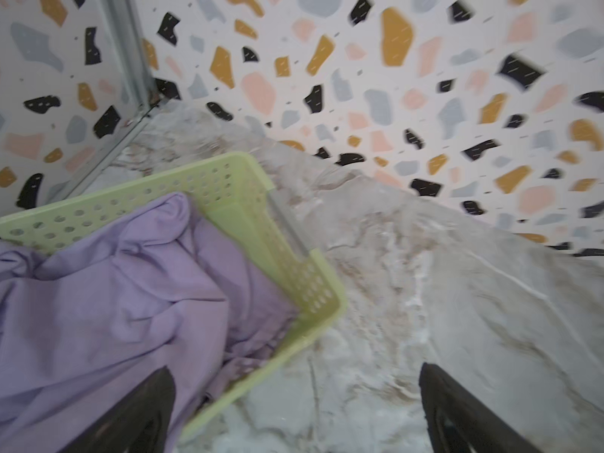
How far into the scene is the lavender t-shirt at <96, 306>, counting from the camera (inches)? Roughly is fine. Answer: roughly 9 in
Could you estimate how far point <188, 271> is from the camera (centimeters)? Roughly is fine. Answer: roughly 27 cm
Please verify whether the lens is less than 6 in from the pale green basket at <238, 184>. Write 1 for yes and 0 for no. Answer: 0
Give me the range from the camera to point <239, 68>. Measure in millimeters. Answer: roughly 396 mm
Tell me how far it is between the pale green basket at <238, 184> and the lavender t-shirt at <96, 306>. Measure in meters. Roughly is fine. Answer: roughly 0.19 m
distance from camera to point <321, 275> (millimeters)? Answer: roughly 253 mm
